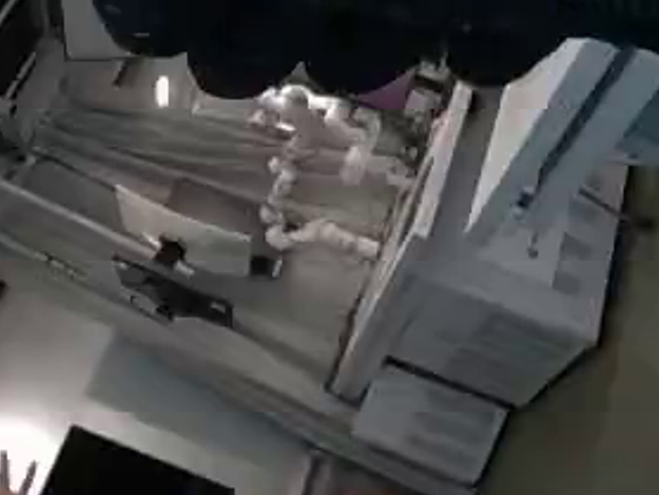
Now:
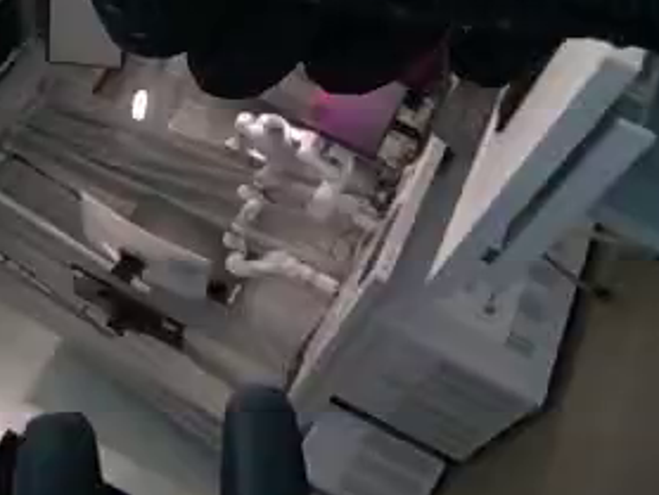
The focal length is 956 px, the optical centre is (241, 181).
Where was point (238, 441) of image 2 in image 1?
moved
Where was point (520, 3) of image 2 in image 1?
on the gripper
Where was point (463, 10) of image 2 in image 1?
on the gripper
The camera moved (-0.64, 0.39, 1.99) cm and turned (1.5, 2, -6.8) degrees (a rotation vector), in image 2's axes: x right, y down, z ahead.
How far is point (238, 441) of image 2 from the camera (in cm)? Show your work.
In image 1: it moved, so can't triangulate
Depth by eye ≈ 15.6 cm
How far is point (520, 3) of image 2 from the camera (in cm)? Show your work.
In image 1: it moves with the camera, so can't triangulate
Depth by eye ≈ 7.5 cm
